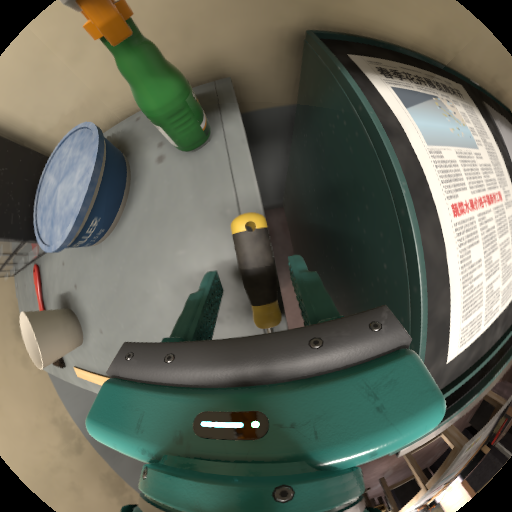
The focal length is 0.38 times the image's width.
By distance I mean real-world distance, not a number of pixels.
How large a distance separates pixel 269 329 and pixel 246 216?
10.4cm

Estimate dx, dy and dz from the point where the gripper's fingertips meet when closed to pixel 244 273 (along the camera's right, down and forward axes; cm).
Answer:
(-0.8, 0.0, 1.0)

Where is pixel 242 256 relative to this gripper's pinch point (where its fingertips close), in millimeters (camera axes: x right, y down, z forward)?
(-10, -14, 8)

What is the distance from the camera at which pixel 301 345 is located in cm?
5.5

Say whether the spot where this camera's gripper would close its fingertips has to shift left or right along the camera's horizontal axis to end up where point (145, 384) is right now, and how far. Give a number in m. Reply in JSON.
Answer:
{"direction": "left", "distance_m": 0.036}

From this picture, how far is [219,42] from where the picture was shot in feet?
0.44

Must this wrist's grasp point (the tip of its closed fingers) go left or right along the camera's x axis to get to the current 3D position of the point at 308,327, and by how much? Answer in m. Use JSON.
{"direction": "right", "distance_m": 0.019}

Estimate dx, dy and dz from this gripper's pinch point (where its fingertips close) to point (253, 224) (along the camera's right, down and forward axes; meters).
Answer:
(-0.001, -0.042, 0.015)

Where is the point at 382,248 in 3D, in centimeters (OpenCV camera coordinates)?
(12.1, -0.7, 16.1)

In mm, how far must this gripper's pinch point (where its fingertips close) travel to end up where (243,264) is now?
15

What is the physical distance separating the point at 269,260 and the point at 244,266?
2.1cm

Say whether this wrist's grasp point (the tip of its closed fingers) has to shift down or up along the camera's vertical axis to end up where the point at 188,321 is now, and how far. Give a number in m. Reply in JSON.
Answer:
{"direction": "down", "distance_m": 0.020}

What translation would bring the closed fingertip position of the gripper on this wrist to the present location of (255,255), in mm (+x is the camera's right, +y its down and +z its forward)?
(1, -15, 7)

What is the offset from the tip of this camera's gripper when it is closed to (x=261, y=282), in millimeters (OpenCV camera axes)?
(6, 8, 8)

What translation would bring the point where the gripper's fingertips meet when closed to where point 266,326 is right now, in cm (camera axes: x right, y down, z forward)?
(1.1, 4.8, 1.2)

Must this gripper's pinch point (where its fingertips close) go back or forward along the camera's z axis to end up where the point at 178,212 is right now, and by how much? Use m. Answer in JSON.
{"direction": "forward", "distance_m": 0.045}

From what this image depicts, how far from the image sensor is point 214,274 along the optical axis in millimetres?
144

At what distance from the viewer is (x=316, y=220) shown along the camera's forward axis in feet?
1.28

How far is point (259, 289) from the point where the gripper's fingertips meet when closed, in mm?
17

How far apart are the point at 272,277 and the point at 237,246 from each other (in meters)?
0.04
